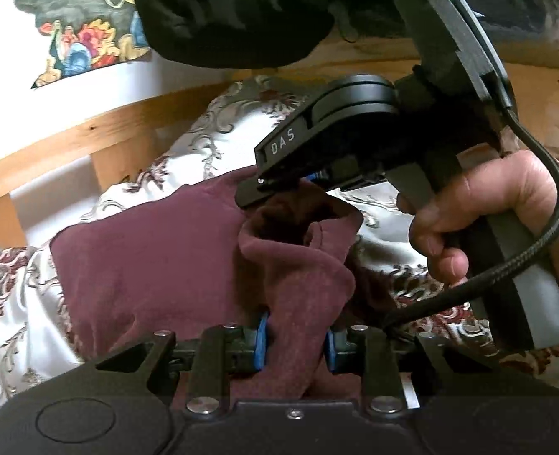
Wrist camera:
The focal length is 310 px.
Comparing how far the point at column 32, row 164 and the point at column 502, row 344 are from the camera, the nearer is the point at column 502, row 344.
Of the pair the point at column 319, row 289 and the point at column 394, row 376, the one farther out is the point at column 319, row 289.
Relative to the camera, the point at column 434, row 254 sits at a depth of 13.7 cm.
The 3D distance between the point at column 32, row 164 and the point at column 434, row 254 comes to 47.8 cm.
